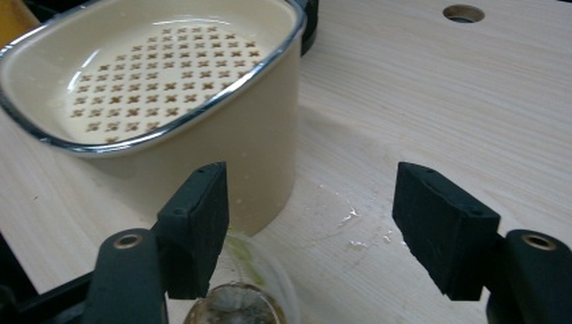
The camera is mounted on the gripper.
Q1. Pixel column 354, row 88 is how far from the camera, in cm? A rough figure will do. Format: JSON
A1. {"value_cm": 31}

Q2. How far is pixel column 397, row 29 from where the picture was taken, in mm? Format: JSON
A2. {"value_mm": 370}

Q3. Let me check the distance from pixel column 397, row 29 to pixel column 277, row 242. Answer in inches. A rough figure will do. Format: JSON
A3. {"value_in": 12}

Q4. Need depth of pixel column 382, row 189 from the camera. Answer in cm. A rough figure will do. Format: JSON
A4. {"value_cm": 23}

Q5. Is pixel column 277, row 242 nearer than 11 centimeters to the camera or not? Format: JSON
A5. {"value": false}

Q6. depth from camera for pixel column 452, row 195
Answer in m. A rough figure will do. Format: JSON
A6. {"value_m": 0.07}

